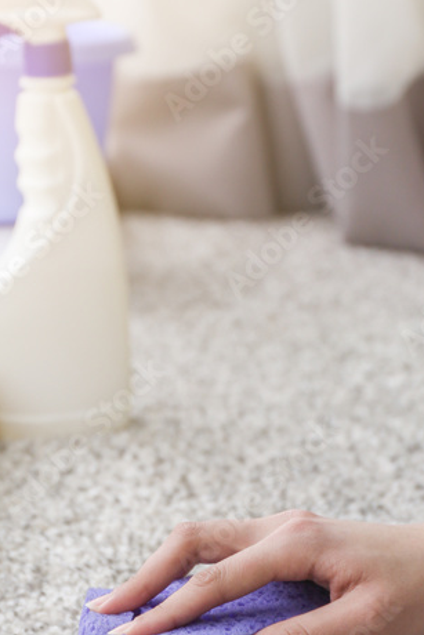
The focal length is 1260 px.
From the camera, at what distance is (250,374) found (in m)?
1.15

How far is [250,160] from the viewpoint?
1644 millimetres

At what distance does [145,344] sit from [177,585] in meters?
0.54

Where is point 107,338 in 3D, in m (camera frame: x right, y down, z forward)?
(-0.08, 0.02, 0.99)

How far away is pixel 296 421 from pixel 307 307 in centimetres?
31

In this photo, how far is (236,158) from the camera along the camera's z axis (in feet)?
5.38

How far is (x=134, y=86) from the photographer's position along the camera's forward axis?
1.64m

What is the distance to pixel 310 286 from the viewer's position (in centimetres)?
141

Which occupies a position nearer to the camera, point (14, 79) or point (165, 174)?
point (14, 79)

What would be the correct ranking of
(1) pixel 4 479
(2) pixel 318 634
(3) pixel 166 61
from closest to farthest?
(2) pixel 318 634 < (1) pixel 4 479 < (3) pixel 166 61

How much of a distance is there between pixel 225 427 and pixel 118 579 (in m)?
0.26

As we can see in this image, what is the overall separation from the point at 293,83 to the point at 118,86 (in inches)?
9.5

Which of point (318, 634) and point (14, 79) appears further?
point (14, 79)

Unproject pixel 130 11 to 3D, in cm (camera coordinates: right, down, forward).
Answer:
(-10, -39, 159)

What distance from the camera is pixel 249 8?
1.62 metres

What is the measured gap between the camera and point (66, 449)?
98 cm

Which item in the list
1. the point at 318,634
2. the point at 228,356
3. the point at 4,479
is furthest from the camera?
the point at 228,356

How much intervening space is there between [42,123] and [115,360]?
0.20 m

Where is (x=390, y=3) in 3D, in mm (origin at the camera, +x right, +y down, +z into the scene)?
(207, -366, 1463)

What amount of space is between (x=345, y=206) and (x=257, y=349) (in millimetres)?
397

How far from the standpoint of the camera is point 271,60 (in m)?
1.65

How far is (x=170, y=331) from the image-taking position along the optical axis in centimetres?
125

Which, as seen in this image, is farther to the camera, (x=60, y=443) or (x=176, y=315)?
(x=176, y=315)
